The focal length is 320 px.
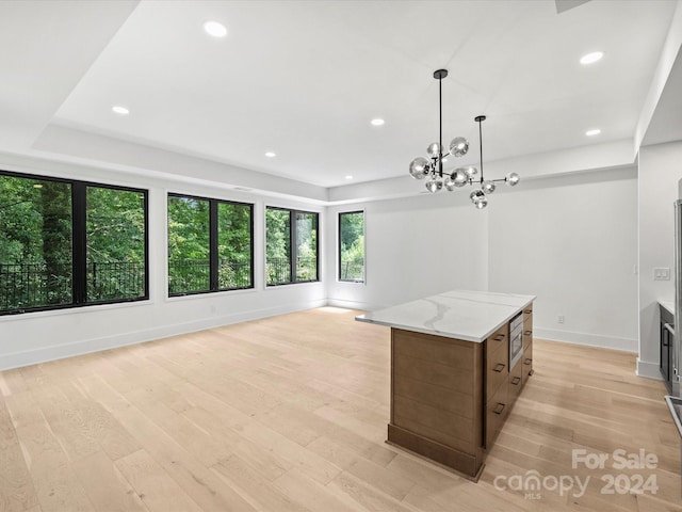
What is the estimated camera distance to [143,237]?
507 centimetres

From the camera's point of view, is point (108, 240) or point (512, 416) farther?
point (108, 240)

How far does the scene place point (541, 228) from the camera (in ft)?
16.6

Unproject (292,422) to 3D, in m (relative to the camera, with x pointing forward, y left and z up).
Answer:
(2.63, 0.40, -1.37)

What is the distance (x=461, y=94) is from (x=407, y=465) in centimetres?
312

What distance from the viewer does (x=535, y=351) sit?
4488mm

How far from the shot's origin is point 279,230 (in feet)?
23.9

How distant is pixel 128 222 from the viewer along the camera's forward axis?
16.2 ft

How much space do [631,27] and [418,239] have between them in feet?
15.6

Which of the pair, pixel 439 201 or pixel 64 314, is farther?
pixel 439 201

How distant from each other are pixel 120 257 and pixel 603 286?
7.15 meters

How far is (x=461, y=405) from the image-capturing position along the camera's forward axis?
201 centimetres

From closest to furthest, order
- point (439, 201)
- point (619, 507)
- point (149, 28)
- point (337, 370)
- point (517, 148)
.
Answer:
1. point (619, 507)
2. point (149, 28)
3. point (337, 370)
4. point (517, 148)
5. point (439, 201)

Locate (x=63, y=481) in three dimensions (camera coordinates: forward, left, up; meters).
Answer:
(1.98, 1.71, -1.39)

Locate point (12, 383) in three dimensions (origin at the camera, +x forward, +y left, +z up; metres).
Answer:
(3.44, 3.53, -1.37)

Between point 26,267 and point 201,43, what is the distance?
12.6 feet

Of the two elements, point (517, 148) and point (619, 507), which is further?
point (517, 148)

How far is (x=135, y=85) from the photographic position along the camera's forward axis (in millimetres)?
2840

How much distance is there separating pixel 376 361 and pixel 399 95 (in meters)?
3.06

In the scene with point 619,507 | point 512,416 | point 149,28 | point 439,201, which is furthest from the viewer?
point 439,201

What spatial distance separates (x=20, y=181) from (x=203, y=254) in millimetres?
2521

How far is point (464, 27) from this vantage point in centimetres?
210

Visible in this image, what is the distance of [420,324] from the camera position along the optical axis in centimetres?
212
